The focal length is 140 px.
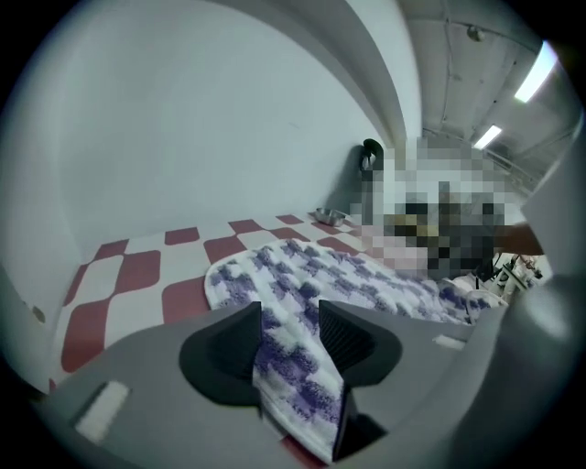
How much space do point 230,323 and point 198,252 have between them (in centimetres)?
17.9

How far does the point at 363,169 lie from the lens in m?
0.71

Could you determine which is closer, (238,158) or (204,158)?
(204,158)

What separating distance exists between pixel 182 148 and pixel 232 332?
13.13 inches

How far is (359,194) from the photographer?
34.96 inches

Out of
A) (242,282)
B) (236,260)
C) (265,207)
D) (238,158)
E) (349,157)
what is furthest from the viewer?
(349,157)

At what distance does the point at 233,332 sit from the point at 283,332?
0.226 feet

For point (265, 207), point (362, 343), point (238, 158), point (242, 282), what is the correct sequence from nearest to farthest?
point (362, 343) < point (242, 282) < point (238, 158) < point (265, 207)

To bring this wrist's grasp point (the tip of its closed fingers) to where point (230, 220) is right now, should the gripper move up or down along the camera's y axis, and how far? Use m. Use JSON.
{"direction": "up", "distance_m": 0.089}

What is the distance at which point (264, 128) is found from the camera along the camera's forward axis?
1.018 feet

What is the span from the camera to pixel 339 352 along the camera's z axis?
0.07 meters

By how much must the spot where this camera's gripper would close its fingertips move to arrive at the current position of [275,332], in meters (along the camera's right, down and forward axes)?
(-0.023, 0.038, 0.002)

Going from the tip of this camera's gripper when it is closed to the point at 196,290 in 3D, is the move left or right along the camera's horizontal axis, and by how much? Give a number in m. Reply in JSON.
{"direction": "left", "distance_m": 0.120}

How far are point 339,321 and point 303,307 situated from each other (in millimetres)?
80

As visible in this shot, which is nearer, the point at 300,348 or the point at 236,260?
the point at 300,348

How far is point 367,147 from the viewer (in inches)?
24.81

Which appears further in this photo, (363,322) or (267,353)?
(267,353)

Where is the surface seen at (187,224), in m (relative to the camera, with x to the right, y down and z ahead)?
(-0.237, -0.022, 0.270)

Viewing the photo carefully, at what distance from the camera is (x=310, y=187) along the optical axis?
21.05 inches

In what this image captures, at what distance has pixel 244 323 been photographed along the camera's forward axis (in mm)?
74

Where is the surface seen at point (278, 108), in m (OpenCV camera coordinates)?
(-0.036, -0.351, 0.305)

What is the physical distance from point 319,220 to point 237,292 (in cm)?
34.3

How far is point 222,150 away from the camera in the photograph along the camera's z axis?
0.886 feet

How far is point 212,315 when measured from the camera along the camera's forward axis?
68 mm

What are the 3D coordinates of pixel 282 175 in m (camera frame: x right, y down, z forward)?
(-0.030, -0.188, 0.419)

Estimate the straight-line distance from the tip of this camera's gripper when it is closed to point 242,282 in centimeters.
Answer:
8.6

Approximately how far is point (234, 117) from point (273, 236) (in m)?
0.29
